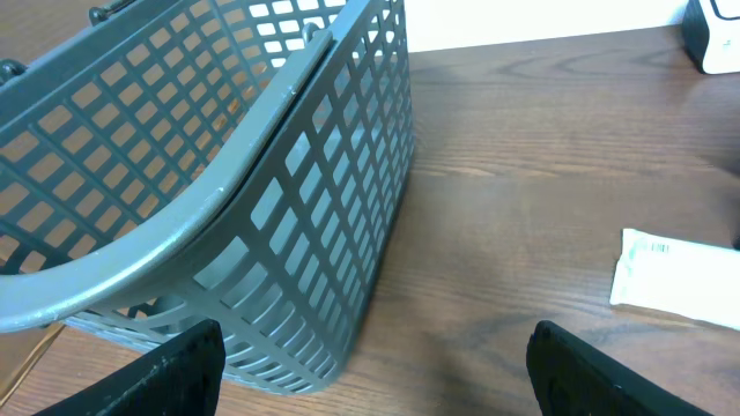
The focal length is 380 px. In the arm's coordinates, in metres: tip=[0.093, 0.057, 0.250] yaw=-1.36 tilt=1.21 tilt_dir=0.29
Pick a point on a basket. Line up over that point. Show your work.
Basket: pixel (155, 242)
Spot straight below the gripper: below the image
Offset right in the image ~ -0.068 m
Offset up in the image ~ 0.033 m
Image right, in the arm's axes = (cos(yaw), sin(yaw)) = (cos(-1.36), sin(-1.36)) = (0.209, -0.978)
Image up, in the arm's axes = (-sin(yaw), cos(yaw)) = (0.978, 0.209)
Move = offset right * image right + offset up * image up = -0.068 * (0.209, -0.978) + 0.033 * (0.978, 0.209) = (0.018, 0.073) m
Goal = tip + move = (0.093, 0.057) + (0.018, 0.073) = (0.111, 0.130) m
Length of the move = sqrt(0.018**2 + 0.073**2) = 0.075 m
Lined up before the move (within 0.02 m)? 0.075 >= 0.02, so no
